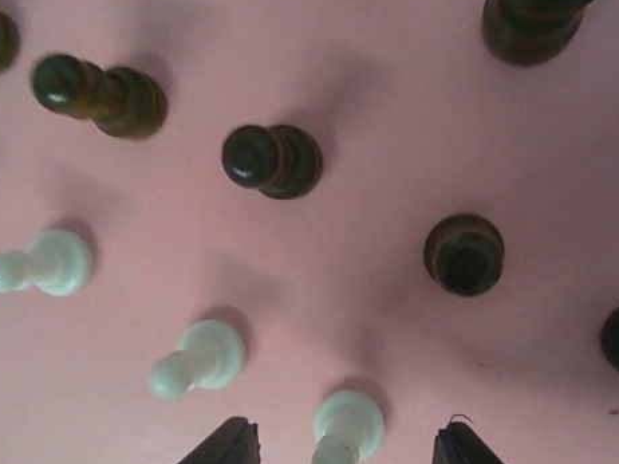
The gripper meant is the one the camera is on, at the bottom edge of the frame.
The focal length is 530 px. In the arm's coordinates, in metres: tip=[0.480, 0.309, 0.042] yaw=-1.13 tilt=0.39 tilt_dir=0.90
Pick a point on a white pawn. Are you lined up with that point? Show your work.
White pawn: at (349, 419)
Going straight down, the gripper lands at: (361, 424)
Offset right in the picture: about -0.004 m
Offset up in the picture: about -0.001 m
Picture right, in the arm's axes = (cos(yaw), sin(yaw)) = (cos(-1.13), sin(-1.13)) = (0.427, -0.904)
Picture up, in the arm's axes = (-sin(yaw), cos(yaw)) = (0.904, 0.427)
Move = offset right * picture right + offset up * picture up = -0.004 * (0.427, -0.904) + (-0.001) * (0.904, 0.427) = (-0.003, 0.003) m
Goal = tip + move = (0.480, 0.309) + (-0.003, 0.003) = (0.477, 0.312) m
Length of the move = sqrt((-0.003)^2 + 0.003^2) = 0.004 m
Lined up (within 0.02 m)? 0.004 < 0.02, so yes
